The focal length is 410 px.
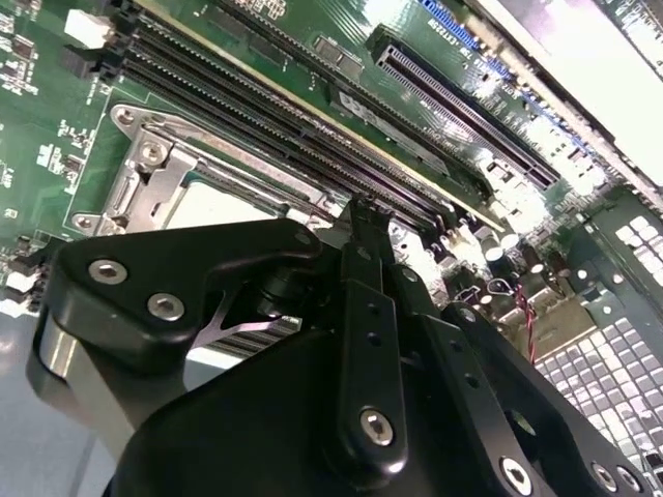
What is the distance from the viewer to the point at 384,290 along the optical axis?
122mm

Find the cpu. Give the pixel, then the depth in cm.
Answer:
[212, 205], 16.1 cm

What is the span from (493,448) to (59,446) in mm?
182

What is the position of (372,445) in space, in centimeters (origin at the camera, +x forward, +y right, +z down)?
(6.1, 0.6, 3.0)

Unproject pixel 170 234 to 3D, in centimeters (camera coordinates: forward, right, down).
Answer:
(9.1, -3.5, -0.2)

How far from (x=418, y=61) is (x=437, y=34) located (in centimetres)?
1.2

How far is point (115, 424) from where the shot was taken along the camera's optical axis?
66mm

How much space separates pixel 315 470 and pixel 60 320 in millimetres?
51

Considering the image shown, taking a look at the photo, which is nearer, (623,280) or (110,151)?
(110,151)

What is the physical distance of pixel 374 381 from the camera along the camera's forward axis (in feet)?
0.239

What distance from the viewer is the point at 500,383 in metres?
0.101

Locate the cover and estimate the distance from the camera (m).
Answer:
(156,179), 0.151 m

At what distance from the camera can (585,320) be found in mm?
191

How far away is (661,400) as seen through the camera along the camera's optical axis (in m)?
0.158

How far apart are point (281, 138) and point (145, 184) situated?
54 mm

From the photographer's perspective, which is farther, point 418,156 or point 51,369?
point 418,156

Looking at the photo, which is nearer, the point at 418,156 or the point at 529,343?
the point at 418,156

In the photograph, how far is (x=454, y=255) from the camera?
173 mm

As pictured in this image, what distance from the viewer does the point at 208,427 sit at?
60 mm
